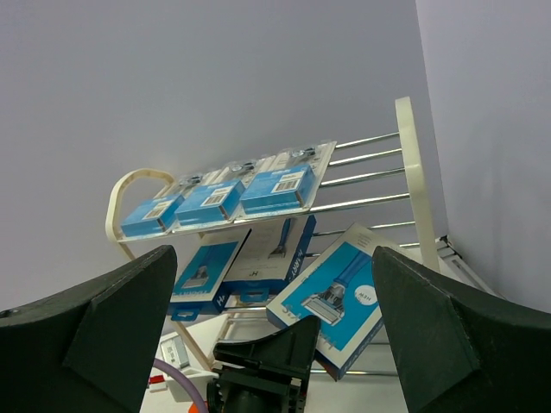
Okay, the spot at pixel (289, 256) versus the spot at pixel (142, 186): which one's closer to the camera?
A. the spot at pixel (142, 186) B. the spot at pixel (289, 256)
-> B
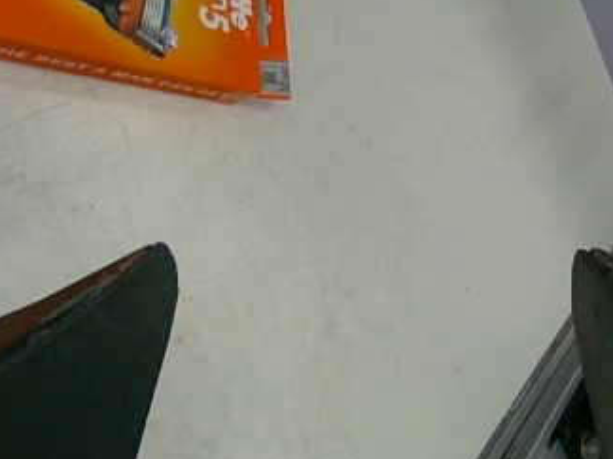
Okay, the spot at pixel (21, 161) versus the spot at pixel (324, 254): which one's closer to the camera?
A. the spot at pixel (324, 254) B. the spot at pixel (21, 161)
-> B
